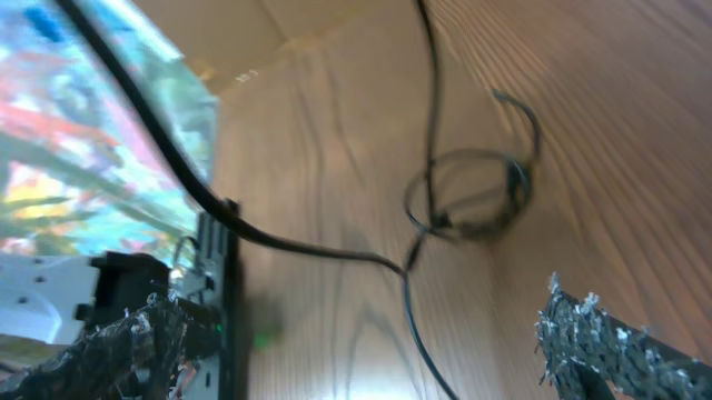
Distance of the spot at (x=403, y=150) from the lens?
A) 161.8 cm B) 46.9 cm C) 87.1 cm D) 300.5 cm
B
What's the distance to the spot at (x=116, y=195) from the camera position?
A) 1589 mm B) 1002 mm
B
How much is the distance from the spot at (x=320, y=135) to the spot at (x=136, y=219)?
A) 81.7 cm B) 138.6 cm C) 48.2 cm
A
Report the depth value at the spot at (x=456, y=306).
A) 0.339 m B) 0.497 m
A
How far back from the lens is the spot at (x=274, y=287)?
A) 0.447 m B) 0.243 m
A
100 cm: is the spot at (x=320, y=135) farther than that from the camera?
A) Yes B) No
B
